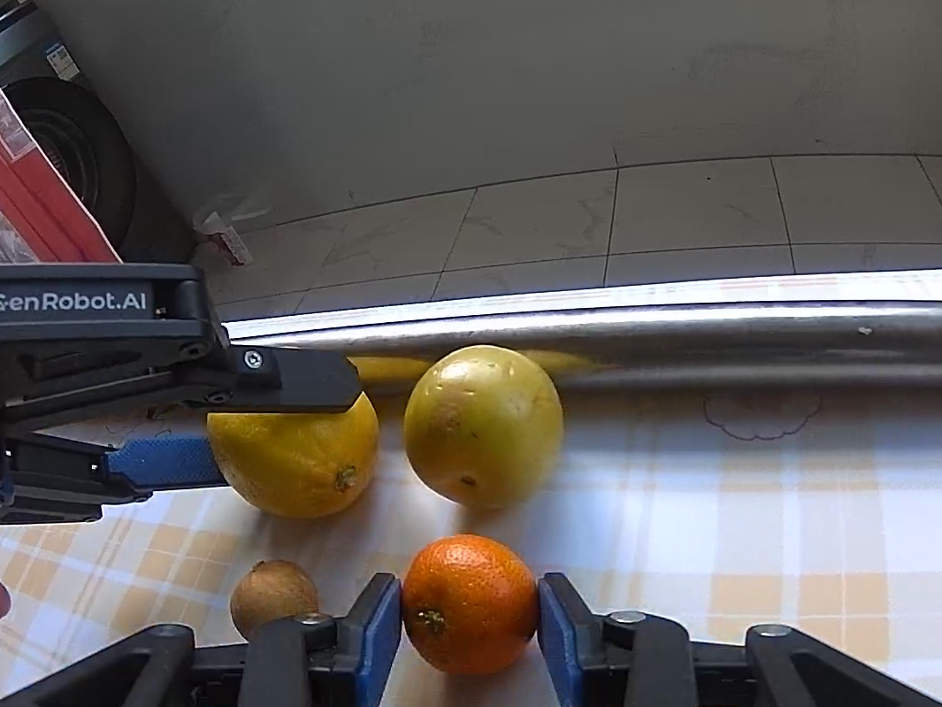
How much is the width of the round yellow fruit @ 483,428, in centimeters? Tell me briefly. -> Around 4.5cm, I'd say.
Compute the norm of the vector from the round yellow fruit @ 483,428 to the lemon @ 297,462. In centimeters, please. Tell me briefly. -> I'd say 5.7cm.
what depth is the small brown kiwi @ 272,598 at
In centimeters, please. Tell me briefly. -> About 18.0cm from the camera.
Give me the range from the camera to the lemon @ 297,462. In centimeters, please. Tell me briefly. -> The depth is 19.0cm.
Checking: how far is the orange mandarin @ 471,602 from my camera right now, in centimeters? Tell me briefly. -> Looks like 12.9cm.
